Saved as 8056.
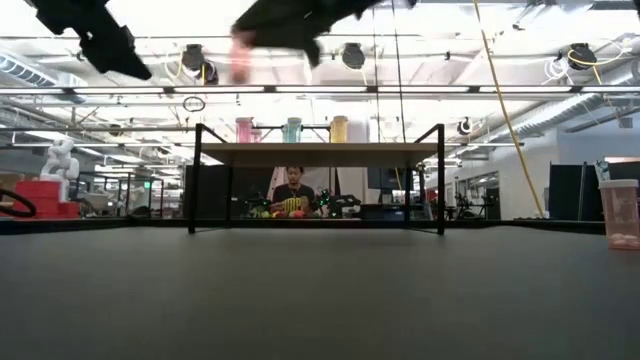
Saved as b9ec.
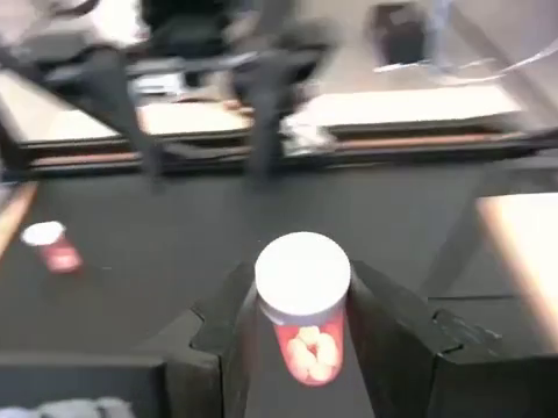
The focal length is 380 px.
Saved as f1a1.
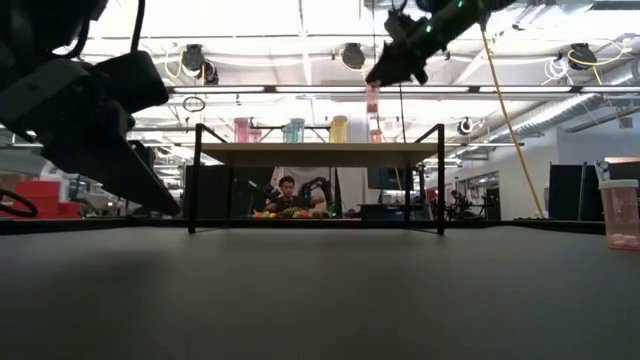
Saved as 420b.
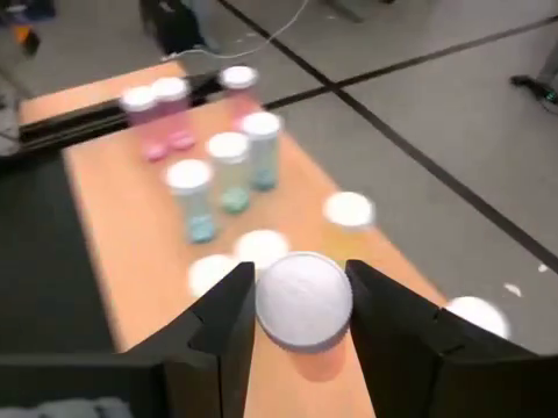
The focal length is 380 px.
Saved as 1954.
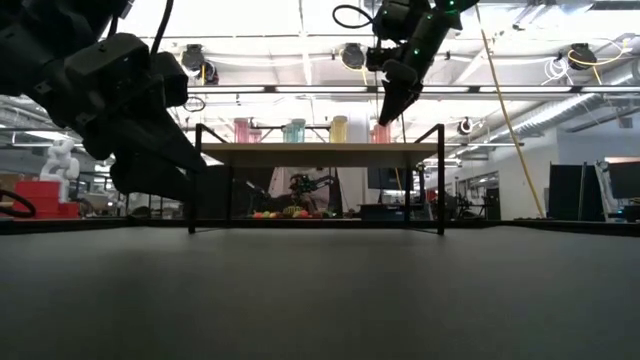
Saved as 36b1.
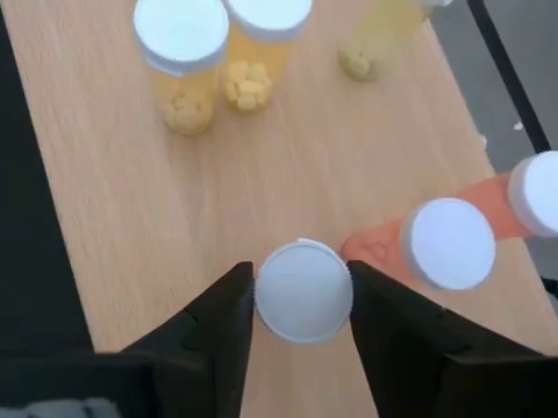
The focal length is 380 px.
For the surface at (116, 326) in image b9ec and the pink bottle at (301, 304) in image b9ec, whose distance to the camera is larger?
the surface at (116, 326) in image b9ec

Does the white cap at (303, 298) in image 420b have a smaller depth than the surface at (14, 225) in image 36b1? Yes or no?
yes

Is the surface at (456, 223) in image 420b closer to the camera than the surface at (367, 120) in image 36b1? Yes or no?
no

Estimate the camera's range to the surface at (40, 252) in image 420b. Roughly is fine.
444 mm

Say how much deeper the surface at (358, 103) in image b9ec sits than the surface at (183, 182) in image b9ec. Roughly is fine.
97 mm

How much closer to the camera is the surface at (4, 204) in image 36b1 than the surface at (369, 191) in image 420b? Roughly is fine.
1567 mm

